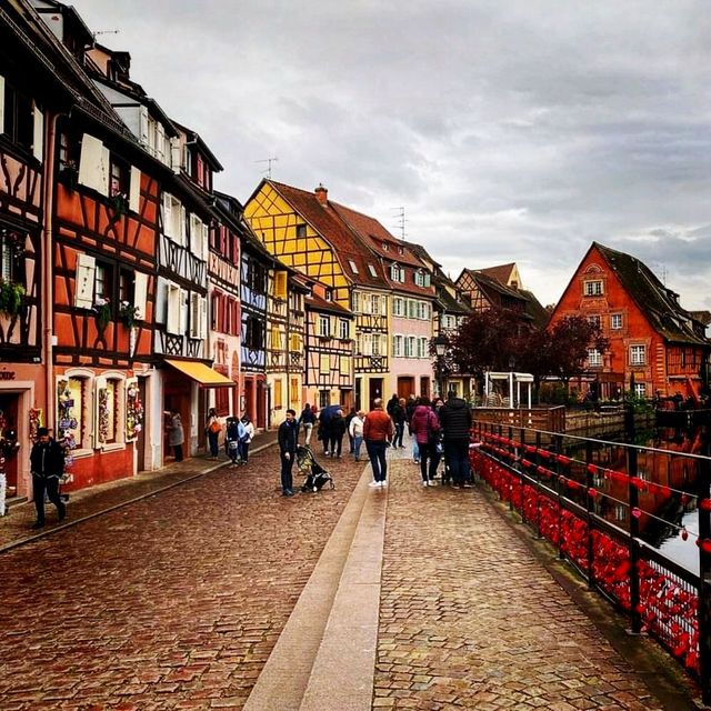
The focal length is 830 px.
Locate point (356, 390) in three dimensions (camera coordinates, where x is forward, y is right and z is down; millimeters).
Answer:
(55094, 37, 2319)

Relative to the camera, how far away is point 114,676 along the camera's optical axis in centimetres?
548

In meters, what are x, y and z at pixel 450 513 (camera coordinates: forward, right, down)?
(12.03, 1.37, 2.29)

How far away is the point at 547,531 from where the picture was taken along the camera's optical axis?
378 inches

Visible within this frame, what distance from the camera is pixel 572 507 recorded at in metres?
8.25

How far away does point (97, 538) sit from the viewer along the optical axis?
11.2 meters

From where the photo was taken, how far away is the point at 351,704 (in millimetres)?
4527

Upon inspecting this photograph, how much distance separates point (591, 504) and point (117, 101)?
1773 centimetres

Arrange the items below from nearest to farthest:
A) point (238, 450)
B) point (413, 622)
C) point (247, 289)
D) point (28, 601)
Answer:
point (413, 622), point (28, 601), point (238, 450), point (247, 289)

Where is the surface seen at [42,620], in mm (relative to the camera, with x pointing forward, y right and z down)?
(7016, -2639, 2236)

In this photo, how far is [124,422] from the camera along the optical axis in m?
19.3

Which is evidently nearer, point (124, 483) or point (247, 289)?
point (124, 483)

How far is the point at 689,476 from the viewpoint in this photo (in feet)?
15.4

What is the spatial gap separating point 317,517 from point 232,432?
10.4 meters

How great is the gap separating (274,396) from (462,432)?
2696 centimetres

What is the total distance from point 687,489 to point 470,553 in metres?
4.27

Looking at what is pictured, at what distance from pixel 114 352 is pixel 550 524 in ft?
40.3

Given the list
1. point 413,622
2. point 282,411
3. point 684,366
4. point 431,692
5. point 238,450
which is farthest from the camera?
point 684,366

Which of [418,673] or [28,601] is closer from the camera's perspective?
[418,673]

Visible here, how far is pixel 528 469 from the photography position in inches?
448

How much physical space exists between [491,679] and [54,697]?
2.68 meters

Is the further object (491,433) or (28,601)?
(491,433)

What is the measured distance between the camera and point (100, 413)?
706 inches
